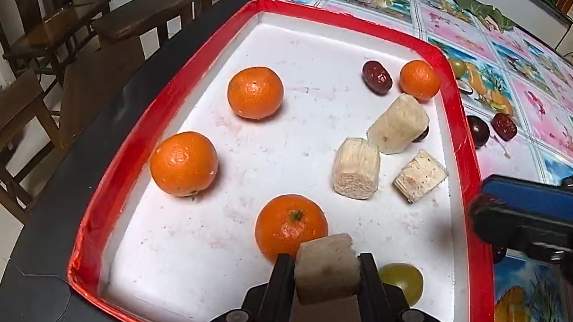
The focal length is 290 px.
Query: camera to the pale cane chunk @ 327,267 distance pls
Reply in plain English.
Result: It's about 4.2 inches away.
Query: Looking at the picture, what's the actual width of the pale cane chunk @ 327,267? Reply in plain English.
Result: 1.0 inches
